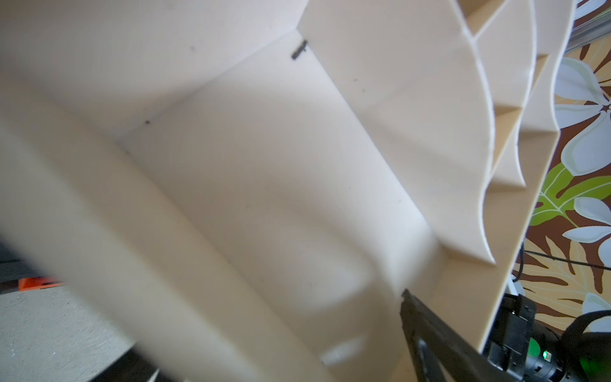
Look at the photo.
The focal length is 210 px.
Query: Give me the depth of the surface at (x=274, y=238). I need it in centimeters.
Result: 8.2
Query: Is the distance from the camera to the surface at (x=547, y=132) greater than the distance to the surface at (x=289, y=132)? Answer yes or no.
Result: Yes.
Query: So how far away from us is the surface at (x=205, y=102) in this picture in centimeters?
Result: 7.5
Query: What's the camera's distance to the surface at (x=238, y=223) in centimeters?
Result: 7.7
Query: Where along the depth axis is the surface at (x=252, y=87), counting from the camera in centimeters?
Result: 8.2
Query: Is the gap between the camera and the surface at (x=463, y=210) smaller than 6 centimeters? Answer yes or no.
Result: No.
